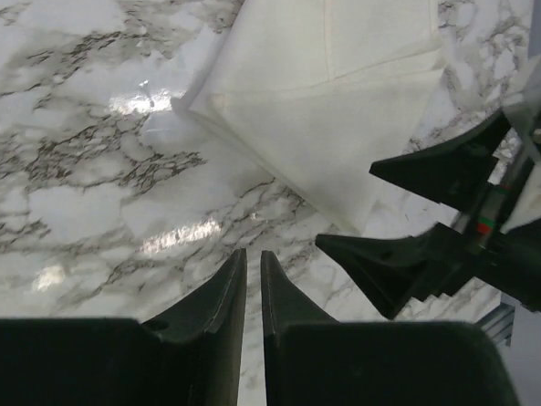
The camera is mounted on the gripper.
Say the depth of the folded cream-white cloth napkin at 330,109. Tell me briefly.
Measured from the camera, the folded cream-white cloth napkin at 330,109 is 35.5 centimetres away.
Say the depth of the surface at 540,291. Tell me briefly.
Measured from the camera, the surface at 540,291 is 20.4 centimetres away.
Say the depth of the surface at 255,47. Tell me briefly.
Measured from the camera, the surface at 255,47 is 29.1 centimetres away.
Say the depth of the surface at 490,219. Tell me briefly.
Measured from the camera, the surface at 490,219 is 19.8 centimetres away.
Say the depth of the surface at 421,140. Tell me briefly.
Measured from the camera, the surface at 421,140 is 44.8 centimetres away.
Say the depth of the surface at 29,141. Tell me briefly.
Measured from the camera, the surface at 29,141 is 22.6 centimetres away.
